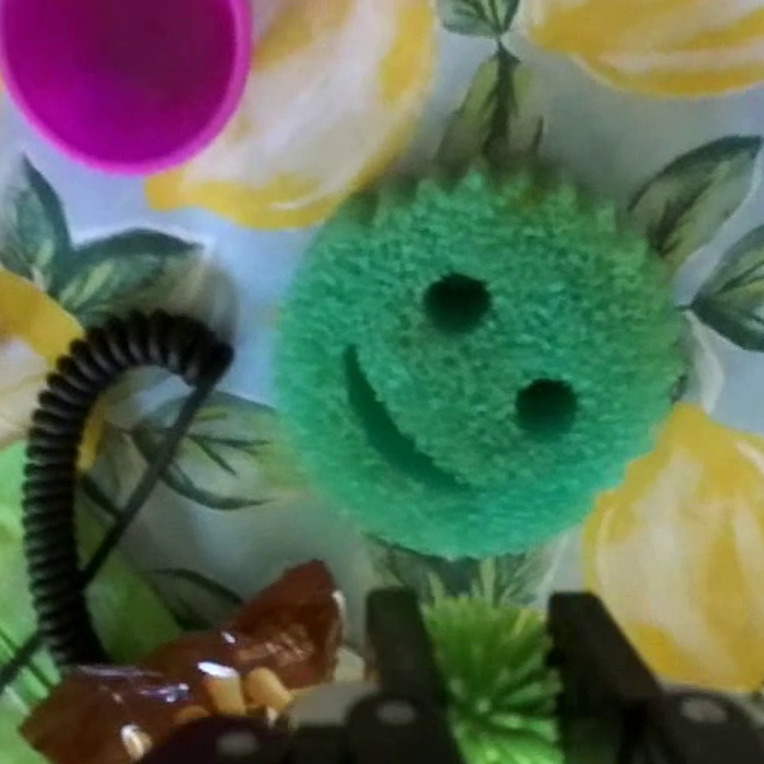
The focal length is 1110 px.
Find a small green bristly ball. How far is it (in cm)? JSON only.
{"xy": [504, 708], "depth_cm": 16.2}
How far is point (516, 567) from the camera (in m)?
0.329
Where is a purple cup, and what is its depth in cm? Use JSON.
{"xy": [122, 70], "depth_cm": 26.9}
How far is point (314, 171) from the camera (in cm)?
28.5
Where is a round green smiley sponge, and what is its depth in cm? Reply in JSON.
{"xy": [476, 372], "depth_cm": 26.6}
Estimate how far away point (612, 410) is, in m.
0.264
